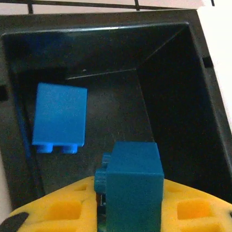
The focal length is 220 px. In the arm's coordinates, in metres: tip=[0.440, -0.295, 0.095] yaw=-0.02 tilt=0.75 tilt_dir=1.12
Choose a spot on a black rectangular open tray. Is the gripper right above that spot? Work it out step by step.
Black rectangular open tray: pixel (178, 93)
Spot straight below the gripper: (84, 174)
Error right in the image: about 0.055 m
Error up in the image: about 0.058 m
Image right, in the arm's axes = (cos(yaw), sin(yaw)) = (cos(-0.02), sin(-0.02)) = (1.000, -0.020)
Image up, in the arm's axes = (-sin(yaw), cos(yaw)) = (0.020, 1.000)
Move = error right * image right + error up * image up = 0.055 * (1.000, -0.020) + 0.058 * (0.020, 1.000) = (0.056, 0.057) m
Target = tip + move = (0.440, -0.295) + (0.056, 0.057) = (0.496, -0.238) m
Distance to move = sqrt(0.056^2 + 0.057^2) = 0.080 m
Lined up (within 0.02 m)? 0.080 >= 0.02, so no
